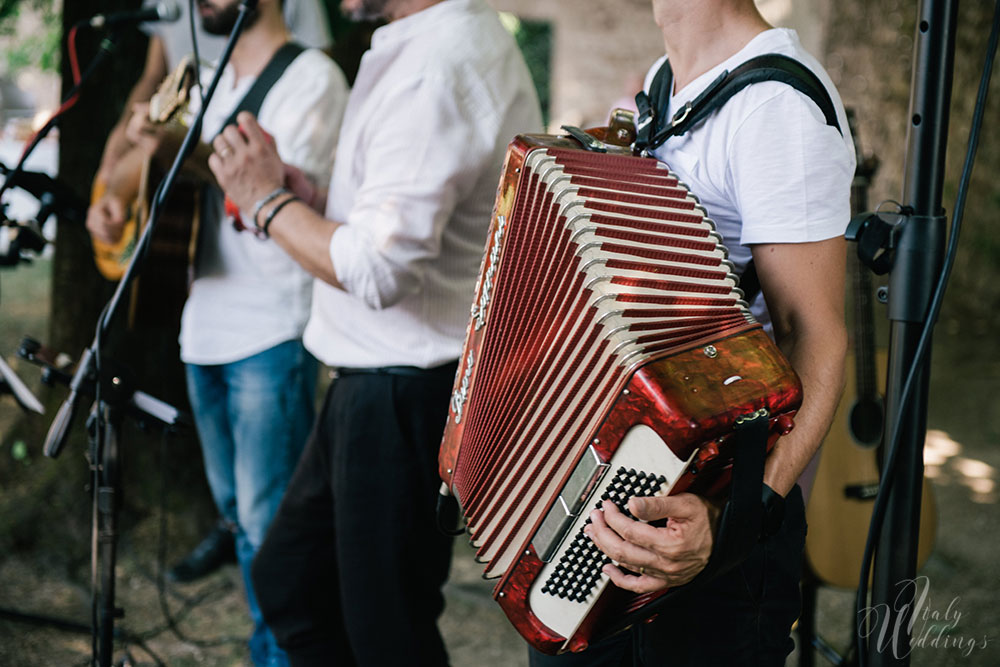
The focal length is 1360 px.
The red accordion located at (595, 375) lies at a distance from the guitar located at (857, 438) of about 1.12 meters.
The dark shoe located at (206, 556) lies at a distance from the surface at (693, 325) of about 1.76 meters.
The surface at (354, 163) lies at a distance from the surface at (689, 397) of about 0.76 meters.
